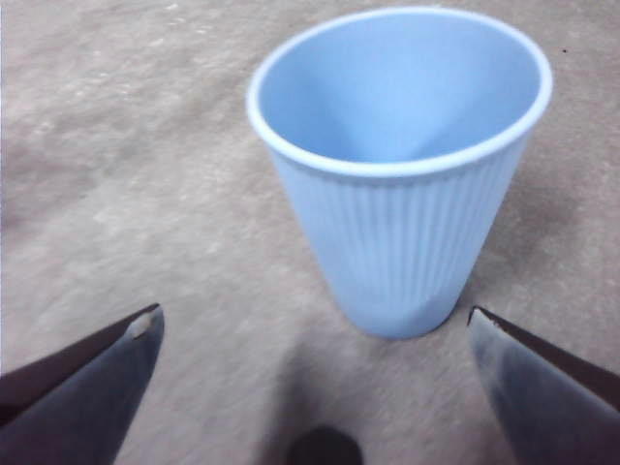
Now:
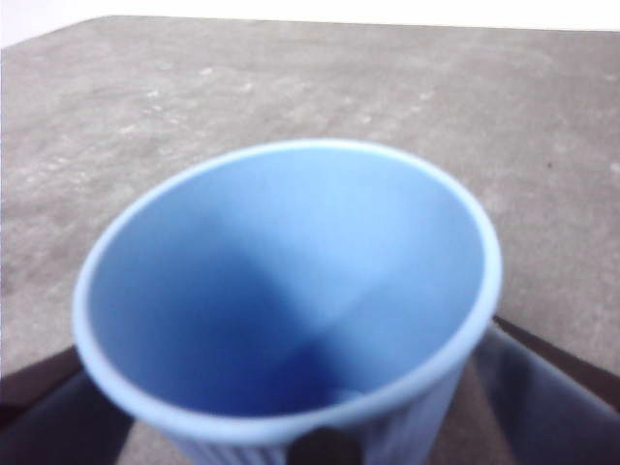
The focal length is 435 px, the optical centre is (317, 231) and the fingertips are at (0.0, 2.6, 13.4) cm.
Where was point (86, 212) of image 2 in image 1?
[141, 118]
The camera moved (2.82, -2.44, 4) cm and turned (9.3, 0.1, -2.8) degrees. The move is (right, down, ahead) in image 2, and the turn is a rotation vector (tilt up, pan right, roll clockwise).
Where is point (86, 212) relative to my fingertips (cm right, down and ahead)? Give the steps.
In image 1: (141, 118)
Lens distortion: small
With the camera's turn undone = (141, 118) rotated by (-9.3, -0.1, 2.8) degrees = (149, 183)
Parallax in x = 149 - 86 = 63 px
Pixels from centre = 149 - 317 = -168 px
Depth = (focal length * move right - pixels from centre * move ahead) / parallax = (435 * 2.82 - (-168) * 4) / 63 = (1226.7 - (-672)) / 63 = 1898.7 / 63 = 30.1 cm
Right of the camera = (x - centre x) * depth / focal length = (86 - 317) * 30.1 / 435 = -16.0 cm
Down from the camera = (y - centre y) * depth / focal length = (212 - 231) * 30.1 / 435 = -1.3 cm
From the fingertips = (right, down, depth) - fingertips = (-16.0, -1.3, 30.1) - (0.0, 2.6, 13.4) = (-16.0, -3.9, 16.7) cm
If I closed now, would that point be between the fingertips? no
